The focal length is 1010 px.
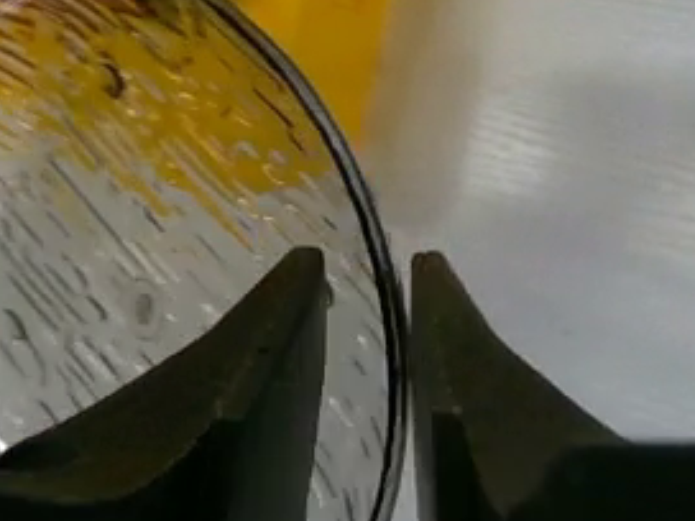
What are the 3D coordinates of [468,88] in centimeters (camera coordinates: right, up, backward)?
(4.3, 6.1, -34.9)

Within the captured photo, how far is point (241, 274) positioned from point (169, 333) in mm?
25

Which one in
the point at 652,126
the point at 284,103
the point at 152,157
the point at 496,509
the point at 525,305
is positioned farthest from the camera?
the point at 525,305

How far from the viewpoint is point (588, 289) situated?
32.0 cm

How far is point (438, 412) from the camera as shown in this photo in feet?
0.287

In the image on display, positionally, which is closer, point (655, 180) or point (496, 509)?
point (496, 509)

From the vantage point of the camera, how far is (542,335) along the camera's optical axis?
13.05 inches

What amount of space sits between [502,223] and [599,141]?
1.75 inches

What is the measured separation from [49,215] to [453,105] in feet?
0.561

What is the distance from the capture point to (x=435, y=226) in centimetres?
35.8

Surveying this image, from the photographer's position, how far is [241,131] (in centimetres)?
18.7

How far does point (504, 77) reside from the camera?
340 millimetres

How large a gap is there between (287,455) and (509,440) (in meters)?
0.034

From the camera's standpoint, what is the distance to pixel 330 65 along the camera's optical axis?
1.113 ft

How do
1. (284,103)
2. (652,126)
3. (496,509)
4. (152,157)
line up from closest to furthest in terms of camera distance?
(496,509) → (284,103) → (152,157) → (652,126)

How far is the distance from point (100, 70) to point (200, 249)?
0.140 ft

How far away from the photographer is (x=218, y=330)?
0.110 m

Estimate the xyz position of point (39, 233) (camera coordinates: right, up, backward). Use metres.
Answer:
(-0.068, 0.006, -0.227)

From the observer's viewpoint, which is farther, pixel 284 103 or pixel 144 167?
pixel 144 167

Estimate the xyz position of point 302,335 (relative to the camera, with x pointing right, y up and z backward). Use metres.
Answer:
(-0.005, -0.008, -0.116)

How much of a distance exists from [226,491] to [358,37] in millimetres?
290

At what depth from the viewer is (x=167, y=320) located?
0.689ft

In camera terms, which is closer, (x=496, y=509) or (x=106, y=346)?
(x=496, y=509)
